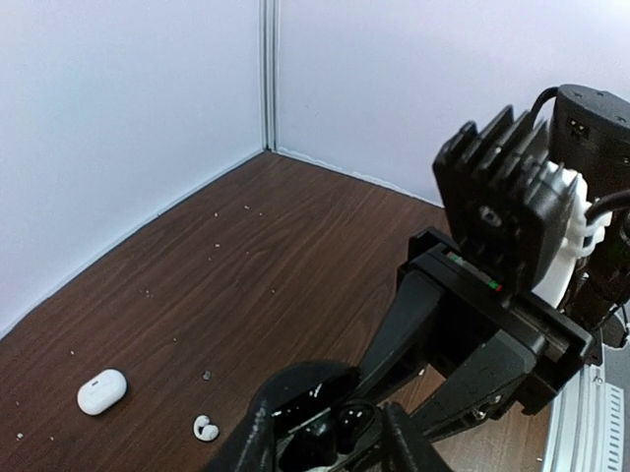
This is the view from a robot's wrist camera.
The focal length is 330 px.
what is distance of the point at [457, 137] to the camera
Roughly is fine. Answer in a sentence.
From the viewpoint of this photo, the point at [457, 137] is 7 cm away.
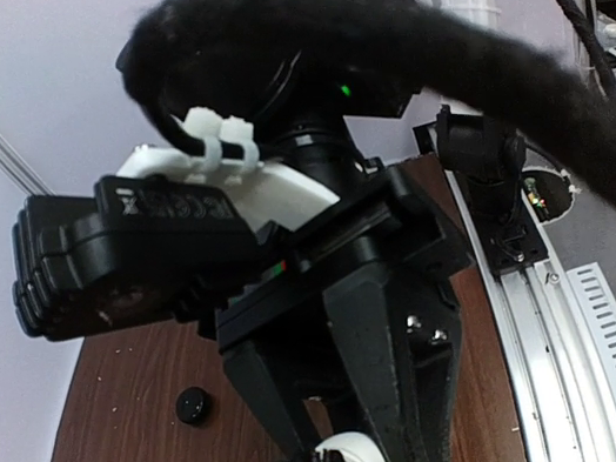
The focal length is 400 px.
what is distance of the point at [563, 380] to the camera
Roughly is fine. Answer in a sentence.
From the viewpoint of this photo, the point at [563, 380] is 29 cm away.
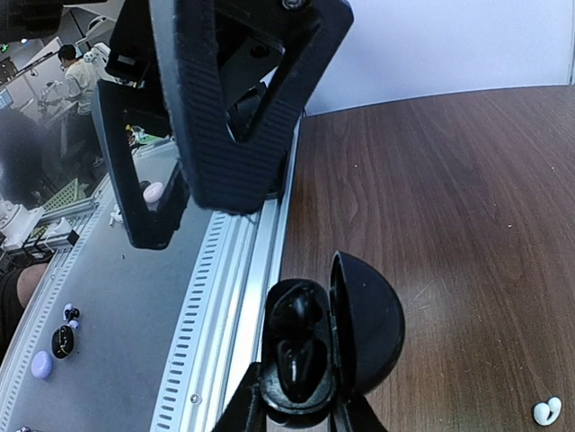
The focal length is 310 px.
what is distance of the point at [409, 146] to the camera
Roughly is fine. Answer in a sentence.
From the viewpoint of this photo, the point at [409, 146] is 46 cm away.
